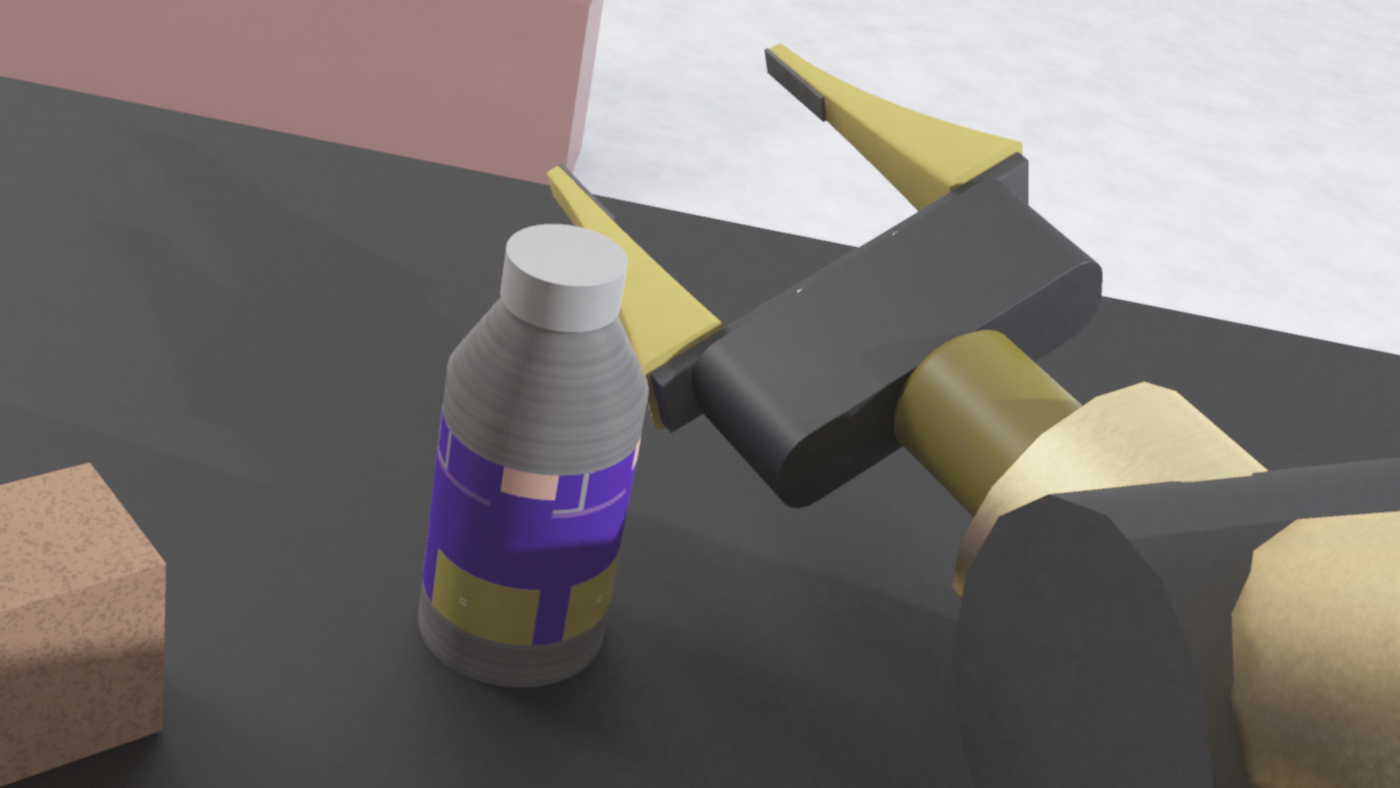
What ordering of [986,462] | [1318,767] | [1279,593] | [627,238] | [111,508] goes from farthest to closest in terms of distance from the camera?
1. [627,238]
2. [986,462]
3. [111,508]
4. [1279,593]
5. [1318,767]

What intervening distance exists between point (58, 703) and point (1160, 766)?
25.3 cm

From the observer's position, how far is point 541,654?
1.633 ft

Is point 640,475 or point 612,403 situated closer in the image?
point 612,403

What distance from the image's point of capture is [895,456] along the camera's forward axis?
0.627 m

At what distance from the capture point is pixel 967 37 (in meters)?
2.786

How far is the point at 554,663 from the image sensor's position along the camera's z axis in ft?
1.647

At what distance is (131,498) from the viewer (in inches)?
21.28

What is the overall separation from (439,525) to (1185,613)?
0.641 feet

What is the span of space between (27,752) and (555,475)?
0.461ft

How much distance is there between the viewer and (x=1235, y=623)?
39.4 centimetres

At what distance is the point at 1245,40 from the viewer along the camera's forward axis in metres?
2.984

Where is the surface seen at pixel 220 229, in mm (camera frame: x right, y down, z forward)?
(-173, -59, 675)

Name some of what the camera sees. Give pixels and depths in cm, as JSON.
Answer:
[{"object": "bottle", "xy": [534, 466], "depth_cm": 46.2}]

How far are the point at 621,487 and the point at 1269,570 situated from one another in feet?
0.542

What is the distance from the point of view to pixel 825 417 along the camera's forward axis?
503mm

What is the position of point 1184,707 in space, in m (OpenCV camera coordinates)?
(0.101, 0.066, 0.392)

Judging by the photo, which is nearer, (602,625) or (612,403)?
(612,403)
